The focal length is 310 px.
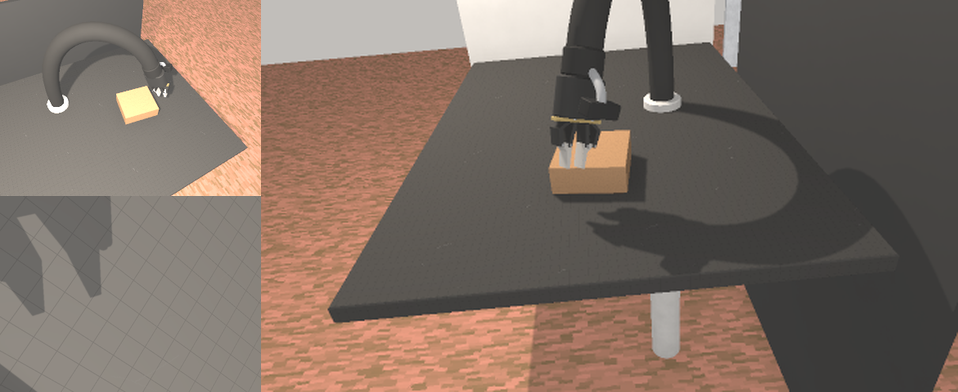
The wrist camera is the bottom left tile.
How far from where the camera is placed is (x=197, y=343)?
7.49 inches

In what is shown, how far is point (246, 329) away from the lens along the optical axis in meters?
0.204

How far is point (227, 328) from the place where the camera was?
198 mm

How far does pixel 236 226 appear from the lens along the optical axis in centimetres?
20.2

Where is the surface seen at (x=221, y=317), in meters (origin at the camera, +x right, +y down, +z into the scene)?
(0.059, 0.015, 0.197)

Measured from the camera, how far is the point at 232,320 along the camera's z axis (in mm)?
200

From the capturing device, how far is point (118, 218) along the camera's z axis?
17.4 centimetres

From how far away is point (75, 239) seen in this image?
6.52 inches

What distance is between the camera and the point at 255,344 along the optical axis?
20.7cm

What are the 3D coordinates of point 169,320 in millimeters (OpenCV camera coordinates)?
(23, 16, 184)

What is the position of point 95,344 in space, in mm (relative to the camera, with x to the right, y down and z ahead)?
(-19, 28, 168)

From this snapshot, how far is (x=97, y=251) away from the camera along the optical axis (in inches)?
6.68
